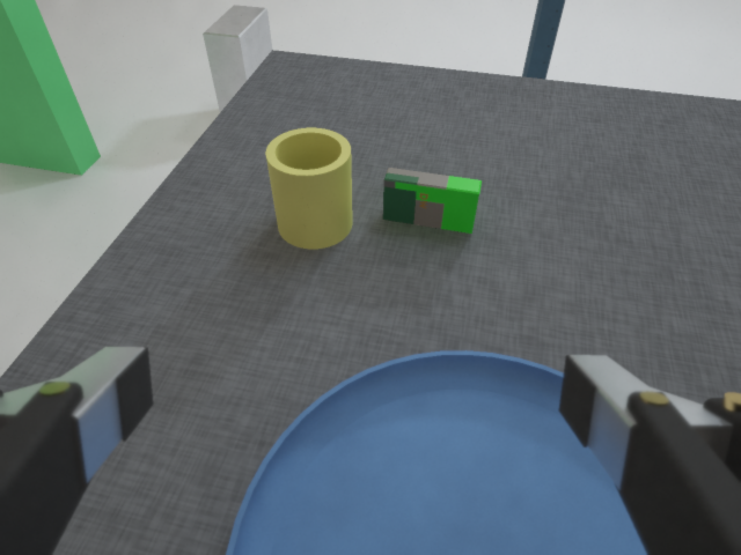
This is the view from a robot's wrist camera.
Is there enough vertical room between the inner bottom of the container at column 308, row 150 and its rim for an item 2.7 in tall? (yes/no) No
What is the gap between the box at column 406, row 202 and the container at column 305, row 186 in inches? 0.7
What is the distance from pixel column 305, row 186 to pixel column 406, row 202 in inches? 2.6
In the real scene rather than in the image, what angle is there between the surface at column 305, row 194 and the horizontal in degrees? 90
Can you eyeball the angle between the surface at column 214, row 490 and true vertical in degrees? 90
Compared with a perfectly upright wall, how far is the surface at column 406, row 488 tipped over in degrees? 90
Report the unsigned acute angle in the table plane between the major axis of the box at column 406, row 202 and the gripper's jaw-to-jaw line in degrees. 14
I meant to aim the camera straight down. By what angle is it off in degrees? 44
